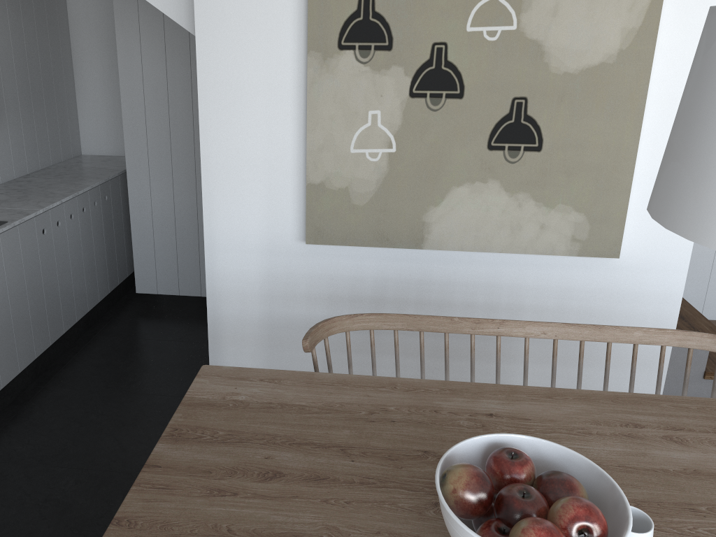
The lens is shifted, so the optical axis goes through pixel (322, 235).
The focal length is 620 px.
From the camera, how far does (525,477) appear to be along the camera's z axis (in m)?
1.10

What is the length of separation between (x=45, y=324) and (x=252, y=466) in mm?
2488

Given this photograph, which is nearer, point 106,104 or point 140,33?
point 140,33

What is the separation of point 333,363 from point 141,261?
1851 mm

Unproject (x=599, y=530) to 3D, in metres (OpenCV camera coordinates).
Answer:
(0.43, 0.46, 0.96)

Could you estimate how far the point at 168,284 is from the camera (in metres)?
4.19

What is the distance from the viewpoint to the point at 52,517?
2389 mm

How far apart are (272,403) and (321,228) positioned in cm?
116

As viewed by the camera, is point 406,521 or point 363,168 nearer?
point 406,521

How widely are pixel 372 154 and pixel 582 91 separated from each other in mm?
832

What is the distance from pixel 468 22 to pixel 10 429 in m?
2.72

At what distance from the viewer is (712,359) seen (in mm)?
2987

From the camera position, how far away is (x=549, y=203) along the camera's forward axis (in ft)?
8.20

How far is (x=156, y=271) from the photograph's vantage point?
4.17m

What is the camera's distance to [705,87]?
0.79 meters

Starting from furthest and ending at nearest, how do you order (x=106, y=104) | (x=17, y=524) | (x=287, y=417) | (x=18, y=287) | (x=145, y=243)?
(x=106, y=104) > (x=145, y=243) > (x=18, y=287) > (x=17, y=524) > (x=287, y=417)

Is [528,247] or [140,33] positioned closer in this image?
[528,247]

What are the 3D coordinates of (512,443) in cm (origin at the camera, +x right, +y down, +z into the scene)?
(37, 40, 119)

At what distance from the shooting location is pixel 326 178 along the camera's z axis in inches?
101

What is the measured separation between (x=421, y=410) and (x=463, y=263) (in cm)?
122

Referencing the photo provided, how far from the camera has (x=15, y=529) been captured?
233cm

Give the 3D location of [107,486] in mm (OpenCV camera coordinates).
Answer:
(-887, 1039, 2558)

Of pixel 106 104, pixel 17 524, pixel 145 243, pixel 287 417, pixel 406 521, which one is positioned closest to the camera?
pixel 406 521
